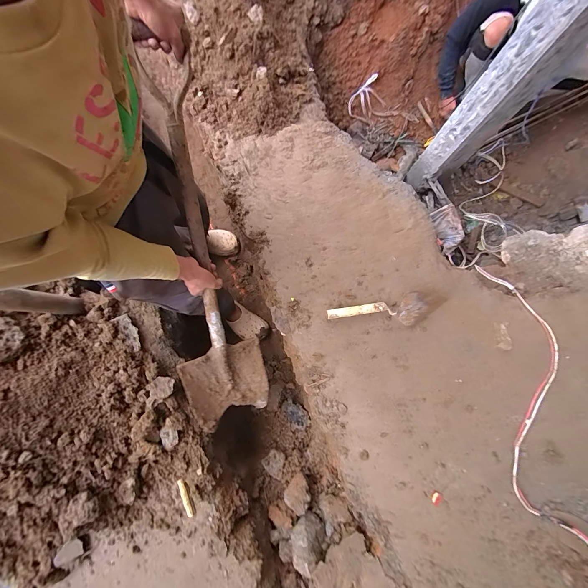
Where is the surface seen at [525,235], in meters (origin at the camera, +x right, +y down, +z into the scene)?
(0.863, -0.219, 1.038)

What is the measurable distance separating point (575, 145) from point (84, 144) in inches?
89.49

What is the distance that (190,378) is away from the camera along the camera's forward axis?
2.552 feet

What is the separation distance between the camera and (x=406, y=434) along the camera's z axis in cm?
72.5

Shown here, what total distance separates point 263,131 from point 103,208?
64.1 cm

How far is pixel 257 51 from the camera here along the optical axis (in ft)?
3.124

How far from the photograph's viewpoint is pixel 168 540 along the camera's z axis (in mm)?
699

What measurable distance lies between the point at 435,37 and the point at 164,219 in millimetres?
1591

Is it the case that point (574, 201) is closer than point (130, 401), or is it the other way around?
point (130, 401)

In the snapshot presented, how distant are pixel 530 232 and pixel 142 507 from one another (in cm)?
154.0

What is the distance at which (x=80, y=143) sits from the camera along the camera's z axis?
21.0 cm

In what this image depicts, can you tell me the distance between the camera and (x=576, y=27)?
2.250 feet

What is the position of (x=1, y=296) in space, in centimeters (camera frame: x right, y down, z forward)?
(-58.1, 0.5, 55.2)

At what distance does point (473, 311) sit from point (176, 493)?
3.087 ft

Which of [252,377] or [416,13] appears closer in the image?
[252,377]

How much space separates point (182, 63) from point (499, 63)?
91.5cm

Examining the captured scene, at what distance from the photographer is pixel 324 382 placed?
0.782m

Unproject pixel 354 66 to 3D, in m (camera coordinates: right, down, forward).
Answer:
(0.295, -1.111, 1.358)

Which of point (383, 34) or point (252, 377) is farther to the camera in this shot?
point (383, 34)

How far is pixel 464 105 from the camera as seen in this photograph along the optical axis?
3.269 feet

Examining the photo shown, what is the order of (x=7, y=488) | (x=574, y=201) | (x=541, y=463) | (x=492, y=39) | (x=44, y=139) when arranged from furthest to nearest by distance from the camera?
(x=574, y=201), (x=492, y=39), (x=541, y=463), (x=7, y=488), (x=44, y=139)

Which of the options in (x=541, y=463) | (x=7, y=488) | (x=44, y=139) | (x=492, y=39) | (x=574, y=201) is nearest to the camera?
(x=44, y=139)

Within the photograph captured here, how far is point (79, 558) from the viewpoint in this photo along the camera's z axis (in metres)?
0.677
